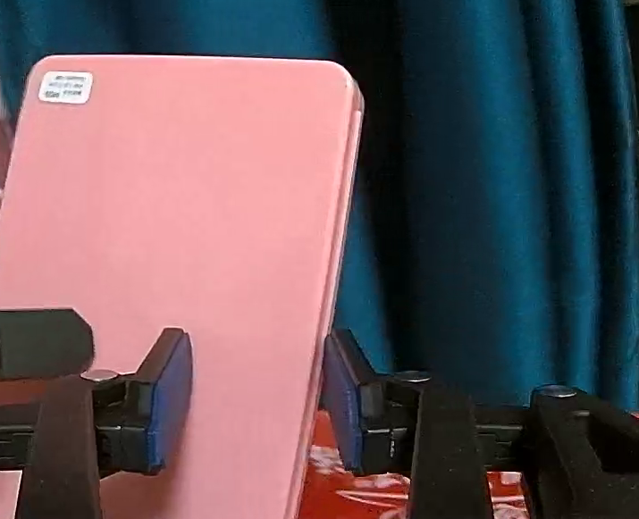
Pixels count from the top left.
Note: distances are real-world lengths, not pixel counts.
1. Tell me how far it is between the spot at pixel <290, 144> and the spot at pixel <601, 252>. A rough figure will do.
36 cm
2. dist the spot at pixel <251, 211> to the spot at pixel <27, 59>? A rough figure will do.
33 cm
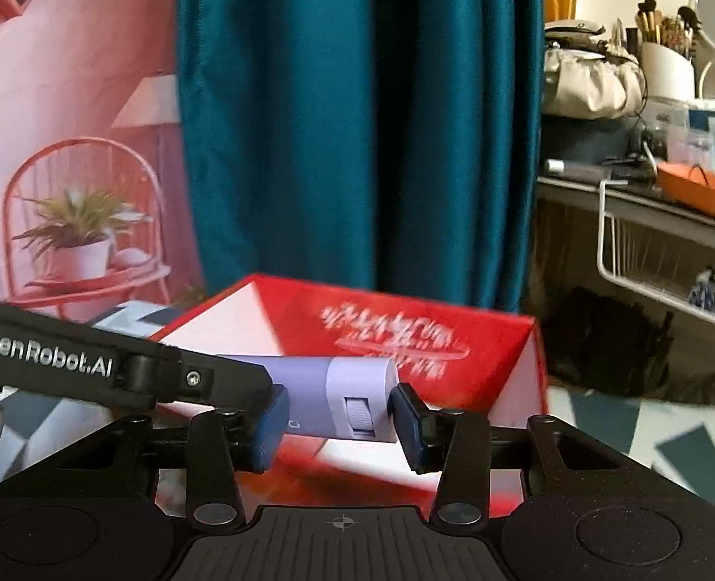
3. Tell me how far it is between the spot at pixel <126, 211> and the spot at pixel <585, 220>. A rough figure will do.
106 cm
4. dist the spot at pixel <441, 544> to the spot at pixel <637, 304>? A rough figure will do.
100 cm
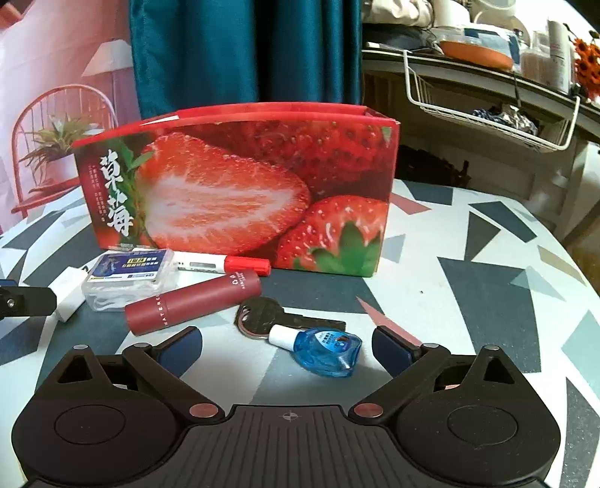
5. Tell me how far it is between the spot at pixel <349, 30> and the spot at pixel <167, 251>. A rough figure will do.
51 cm
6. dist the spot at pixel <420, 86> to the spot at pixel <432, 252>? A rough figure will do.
39 cm
